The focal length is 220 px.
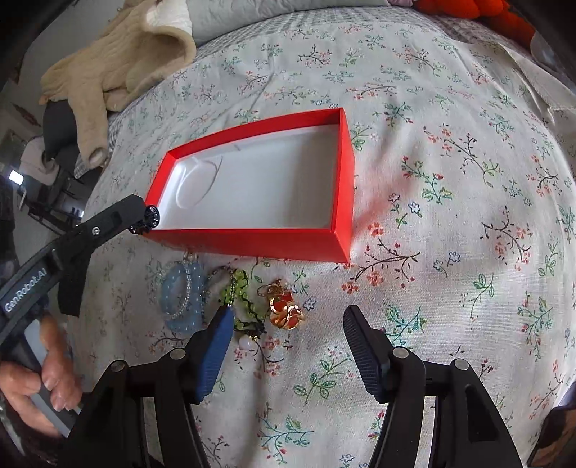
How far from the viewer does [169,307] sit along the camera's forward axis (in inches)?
8.04

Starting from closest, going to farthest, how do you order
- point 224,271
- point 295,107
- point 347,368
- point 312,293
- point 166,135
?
point 347,368, point 312,293, point 224,271, point 295,107, point 166,135

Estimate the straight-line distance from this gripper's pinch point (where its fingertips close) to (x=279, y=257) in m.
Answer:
0.050

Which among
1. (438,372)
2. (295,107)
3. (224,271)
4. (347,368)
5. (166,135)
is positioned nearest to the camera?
(438,372)

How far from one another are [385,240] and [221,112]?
29.6 cm

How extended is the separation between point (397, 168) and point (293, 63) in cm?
27.1

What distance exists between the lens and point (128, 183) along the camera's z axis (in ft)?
1.018

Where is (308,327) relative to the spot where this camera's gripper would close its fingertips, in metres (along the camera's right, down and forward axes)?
(0.012, 0.015, 0.019)

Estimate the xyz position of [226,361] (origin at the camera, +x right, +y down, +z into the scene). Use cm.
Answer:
(-5.0, 8.6, 15.8)

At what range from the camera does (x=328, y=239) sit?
0.108 metres

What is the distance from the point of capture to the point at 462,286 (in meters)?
0.117

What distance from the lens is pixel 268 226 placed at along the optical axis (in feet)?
0.456

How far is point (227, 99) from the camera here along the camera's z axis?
11.98 inches

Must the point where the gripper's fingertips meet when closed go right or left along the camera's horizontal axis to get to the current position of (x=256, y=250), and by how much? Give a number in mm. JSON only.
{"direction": "left", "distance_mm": 24}

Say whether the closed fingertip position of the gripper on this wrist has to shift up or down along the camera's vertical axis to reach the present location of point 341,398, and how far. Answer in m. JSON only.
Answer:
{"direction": "down", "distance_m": 0.060}

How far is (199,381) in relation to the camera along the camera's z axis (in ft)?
0.207

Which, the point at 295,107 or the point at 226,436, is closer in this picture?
the point at 226,436

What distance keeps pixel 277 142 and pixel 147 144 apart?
1.160 ft

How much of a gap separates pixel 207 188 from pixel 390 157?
0.159 metres

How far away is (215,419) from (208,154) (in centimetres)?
23.7

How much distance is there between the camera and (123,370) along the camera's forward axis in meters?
0.057

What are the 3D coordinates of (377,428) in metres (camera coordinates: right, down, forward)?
(0.060, 0.119, 0.108)

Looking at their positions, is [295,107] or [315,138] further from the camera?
[295,107]

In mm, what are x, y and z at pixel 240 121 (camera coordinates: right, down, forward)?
(-59, -162, 233)

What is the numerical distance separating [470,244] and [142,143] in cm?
55.2

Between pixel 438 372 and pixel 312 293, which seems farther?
pixel 312 293

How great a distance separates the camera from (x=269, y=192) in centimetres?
14.8
